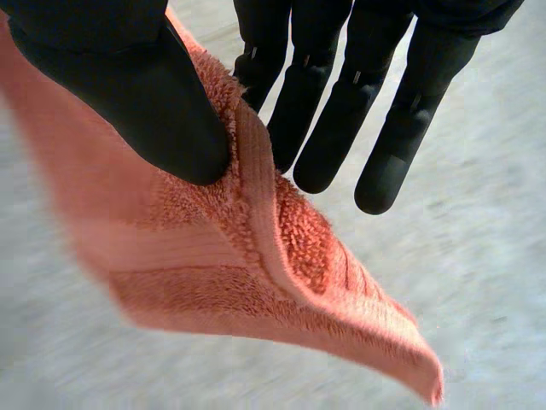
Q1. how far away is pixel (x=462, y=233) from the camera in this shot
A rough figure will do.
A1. about 25 inches

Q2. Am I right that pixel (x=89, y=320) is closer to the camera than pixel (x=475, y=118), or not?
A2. yes

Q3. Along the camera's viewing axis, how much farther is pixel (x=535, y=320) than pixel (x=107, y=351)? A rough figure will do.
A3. about 8 inches

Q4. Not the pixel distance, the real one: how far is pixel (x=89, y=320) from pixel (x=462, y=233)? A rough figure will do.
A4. about 26 inches

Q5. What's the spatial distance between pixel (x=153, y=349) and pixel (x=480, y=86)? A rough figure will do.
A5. about 30 inches

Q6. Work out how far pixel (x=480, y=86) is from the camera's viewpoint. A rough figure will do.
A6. about 26 inches

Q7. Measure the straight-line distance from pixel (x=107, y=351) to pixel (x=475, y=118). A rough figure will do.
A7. about 30 inches

